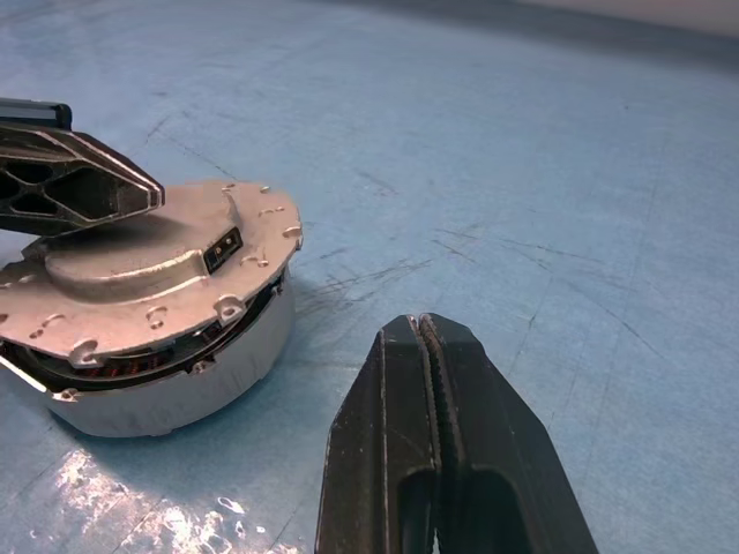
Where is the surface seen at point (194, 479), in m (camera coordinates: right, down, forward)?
(-0.051, 0.060, 0.135)

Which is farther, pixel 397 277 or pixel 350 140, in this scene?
pixel 350 140

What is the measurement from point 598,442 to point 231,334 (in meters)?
0.12

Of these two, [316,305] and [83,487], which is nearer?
[83,487]

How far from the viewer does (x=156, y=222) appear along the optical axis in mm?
135

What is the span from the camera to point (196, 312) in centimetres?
11.8

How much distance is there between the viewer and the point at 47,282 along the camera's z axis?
5.03 inches

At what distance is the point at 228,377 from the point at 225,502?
36mm

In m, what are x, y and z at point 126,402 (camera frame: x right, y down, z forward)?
(-0.065, 0.033, 0.123)

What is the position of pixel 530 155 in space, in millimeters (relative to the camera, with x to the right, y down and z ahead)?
(100, -75, 272)

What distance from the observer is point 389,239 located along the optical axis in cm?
21.5

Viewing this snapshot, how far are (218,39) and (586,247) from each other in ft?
1.23

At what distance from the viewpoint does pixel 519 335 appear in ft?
0.57

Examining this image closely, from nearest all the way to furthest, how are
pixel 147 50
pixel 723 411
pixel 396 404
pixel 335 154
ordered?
pixel 396 404 < pixel 723 411 < pixel 335 154 < pixel 147 50

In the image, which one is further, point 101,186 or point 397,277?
point 397,277

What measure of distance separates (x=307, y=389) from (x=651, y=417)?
117 mm

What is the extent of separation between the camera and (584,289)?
0.19 m

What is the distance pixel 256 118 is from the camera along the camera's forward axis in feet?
1.00

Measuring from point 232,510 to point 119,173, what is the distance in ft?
0.33

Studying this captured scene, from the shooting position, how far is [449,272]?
0.20m

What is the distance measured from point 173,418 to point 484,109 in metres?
0.28

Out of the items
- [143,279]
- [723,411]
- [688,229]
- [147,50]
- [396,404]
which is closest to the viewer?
[396,404]

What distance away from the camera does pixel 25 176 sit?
0.394 feet
